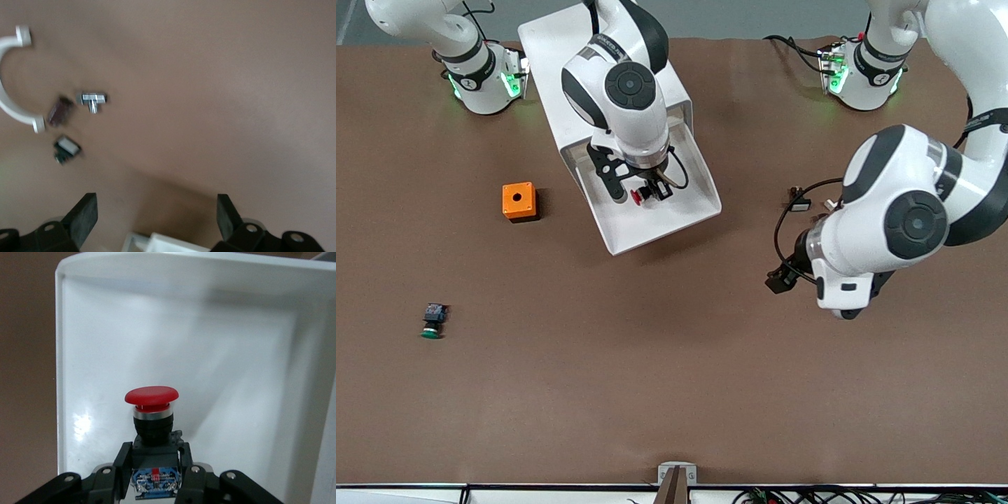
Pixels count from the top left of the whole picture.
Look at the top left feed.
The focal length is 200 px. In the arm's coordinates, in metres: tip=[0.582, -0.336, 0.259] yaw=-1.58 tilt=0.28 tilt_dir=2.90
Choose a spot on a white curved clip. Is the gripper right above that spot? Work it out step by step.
White curved clip: pixel (9, 107)
Where the gripper would land: (173, 112)
Offset right in the picture ≈ -0.338 m
Offset up in the picture ≈ 0.013 m
Picture right, in the arm's axes = (cos(yaw), sin(yaw)) = (cos(-1.58), sin(-1.58)) = (-0.009, -1.000)
Picture up, in the arm's axes = (-sin(yaw), cos(yaw)) = (1.000, -0.009)
Move = offset right × picture right + offset up × picture up = -0.338 × (-0.009, -1.000) + 0.013 × (1.000, -0.009) = (0.016, 0.338) m
Target = tip + move = (0.582, -0.336) + (0.016, 0.338) = (0.598, 0.002) m
Length of the move = √(0.016² + 0.338²) = 0.338 m
Lined up (within 0.02 m)? 0.338 ≥ 0.02, so no
